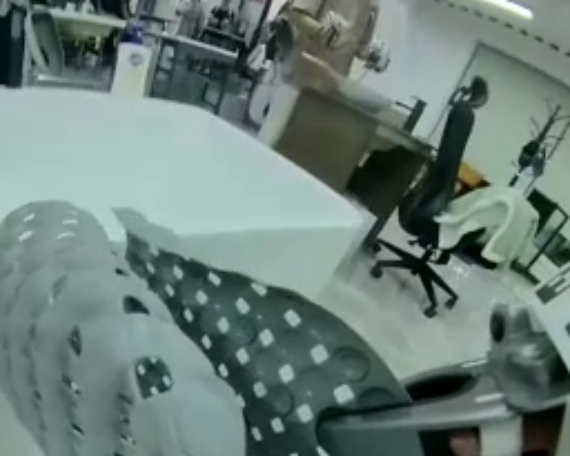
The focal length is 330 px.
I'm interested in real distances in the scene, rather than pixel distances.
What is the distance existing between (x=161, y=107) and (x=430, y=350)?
158.5cm

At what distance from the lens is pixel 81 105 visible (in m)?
0.79

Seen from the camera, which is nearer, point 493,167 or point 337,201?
point 337,201

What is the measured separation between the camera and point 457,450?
0.430ft

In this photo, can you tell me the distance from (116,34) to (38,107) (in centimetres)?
248.4

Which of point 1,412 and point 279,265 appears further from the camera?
point 279,265

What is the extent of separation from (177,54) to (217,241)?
130.15 inches

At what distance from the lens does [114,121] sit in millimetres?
852

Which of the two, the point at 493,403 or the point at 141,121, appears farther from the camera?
the point at 141,121

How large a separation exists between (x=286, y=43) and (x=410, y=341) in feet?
5.34

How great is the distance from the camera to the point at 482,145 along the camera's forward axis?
5525 mm

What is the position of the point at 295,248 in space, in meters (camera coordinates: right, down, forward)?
(0.017, 0.032, 0.559)

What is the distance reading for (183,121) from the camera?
998 millimetres

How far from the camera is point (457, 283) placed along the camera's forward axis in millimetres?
2751

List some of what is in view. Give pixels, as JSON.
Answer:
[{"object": "mat", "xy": [92, 361]}]

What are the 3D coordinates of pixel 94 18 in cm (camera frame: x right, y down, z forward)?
(-140.6, -178.2, 235.2)

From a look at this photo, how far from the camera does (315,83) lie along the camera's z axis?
1.68 meters

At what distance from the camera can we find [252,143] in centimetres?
94.4
